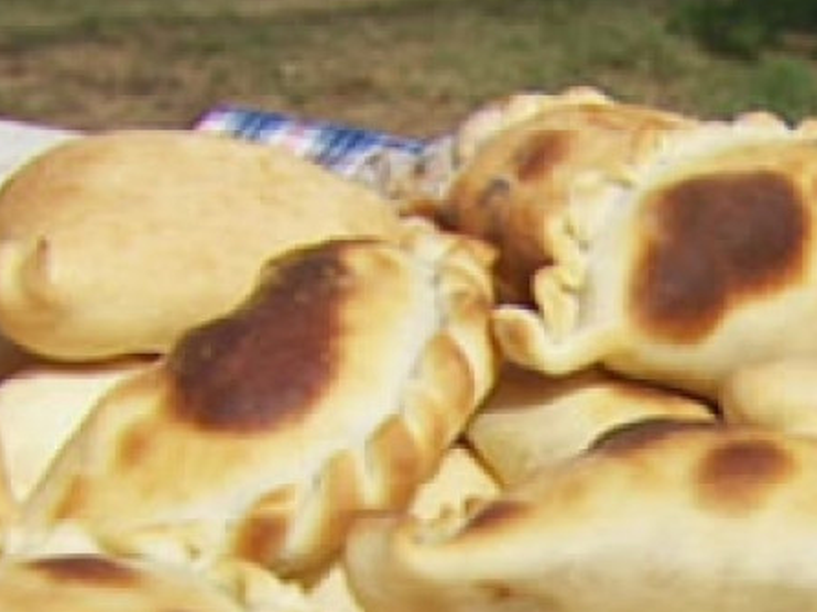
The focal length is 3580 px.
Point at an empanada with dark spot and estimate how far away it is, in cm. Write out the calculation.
Location: (286, 409)
Edge pixels: (22, 545), (488, 292)
Size in the image = sqrt((488 - 22)^2 + (545 - 292)^2) = 530 px
True size ≈ 11.5 cm
Distance from the camera = focal length * true size / size in the image = 3580 * 11.5 / 530 = 77.7 cm
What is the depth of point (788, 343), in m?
0.80
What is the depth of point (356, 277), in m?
0.81
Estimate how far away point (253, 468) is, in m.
0.77
